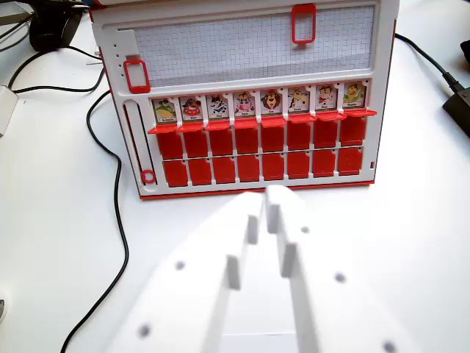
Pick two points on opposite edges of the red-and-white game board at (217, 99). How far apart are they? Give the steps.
Real span: about 30.8 cm
Edge pixels: (114, 99), (385, 99)
Span in the image = 385 - 114 = 271 px
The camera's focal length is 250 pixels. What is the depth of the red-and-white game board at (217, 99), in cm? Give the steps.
Depth = focal length * real span / span in the image = 250 * 30.8 / 271 = 28.4 cm
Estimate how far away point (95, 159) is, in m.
0.38
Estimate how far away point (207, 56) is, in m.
0.28
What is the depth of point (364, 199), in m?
0.33
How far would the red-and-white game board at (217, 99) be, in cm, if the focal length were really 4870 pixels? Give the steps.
Depth = focal length * real span / span in the image = 4870 * 30.8 / 271 = 553.5 cm
